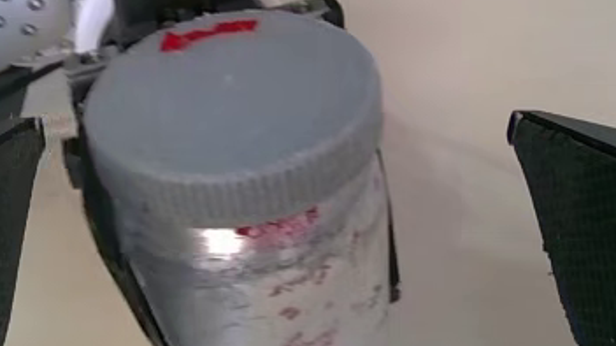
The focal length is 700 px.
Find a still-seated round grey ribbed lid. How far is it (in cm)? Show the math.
Location: (234, 118)
Edges: (91, 140), (379, 96)
Size in the image = √((379 − 91)² + (140 − 96)²) = 291 px
Actual size ≈ 4.6 cm
Distance = focal length × actual size / size in the image = 700 × 4.6 / 291 = 11.1 cm
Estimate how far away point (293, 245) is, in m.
0.107
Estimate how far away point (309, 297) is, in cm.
11.4
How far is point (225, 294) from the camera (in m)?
0.112
